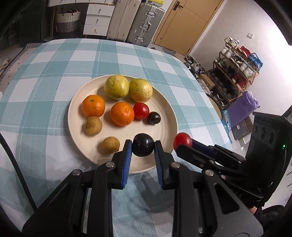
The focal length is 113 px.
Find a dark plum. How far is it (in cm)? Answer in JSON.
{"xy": [142, 146], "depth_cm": 11.4}
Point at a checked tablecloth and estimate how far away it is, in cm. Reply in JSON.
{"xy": [54, 76], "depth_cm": 19.6}
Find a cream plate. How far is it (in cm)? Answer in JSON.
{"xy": [164, 102], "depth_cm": 24.3}
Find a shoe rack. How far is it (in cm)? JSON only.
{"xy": [235, 72], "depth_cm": 115.5}
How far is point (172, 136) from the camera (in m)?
0.20
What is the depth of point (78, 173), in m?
0.07
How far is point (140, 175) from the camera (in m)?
0.16
